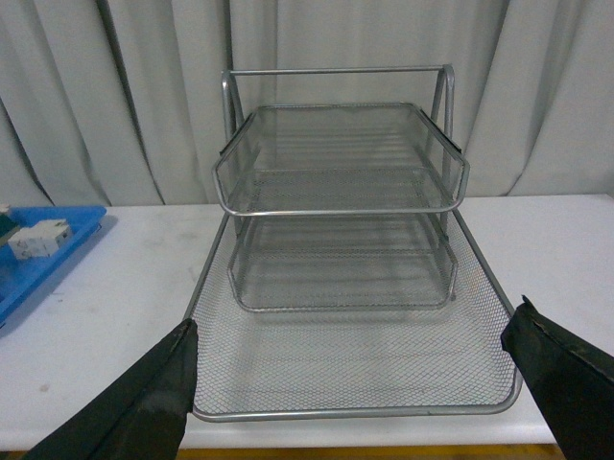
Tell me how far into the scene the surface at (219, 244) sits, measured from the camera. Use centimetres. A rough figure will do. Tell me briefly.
Estimated at 45 centimetres.
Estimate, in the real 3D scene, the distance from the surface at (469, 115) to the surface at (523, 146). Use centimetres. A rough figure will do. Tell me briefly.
approx 11 centimetres
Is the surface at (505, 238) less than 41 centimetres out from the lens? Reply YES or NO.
NO.
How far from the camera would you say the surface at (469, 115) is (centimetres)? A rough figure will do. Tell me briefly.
Around 63 centimetres.
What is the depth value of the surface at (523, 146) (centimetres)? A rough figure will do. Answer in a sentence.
The camera is 66 centimetres from the surface at (523, 146).
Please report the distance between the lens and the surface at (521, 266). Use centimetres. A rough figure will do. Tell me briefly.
Approximately 55 centimetres.
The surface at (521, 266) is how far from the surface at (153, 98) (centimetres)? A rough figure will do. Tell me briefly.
Just about 62 centimetres.
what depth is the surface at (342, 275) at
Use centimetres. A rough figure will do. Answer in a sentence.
It's roughly 53 centimetres from the lens.
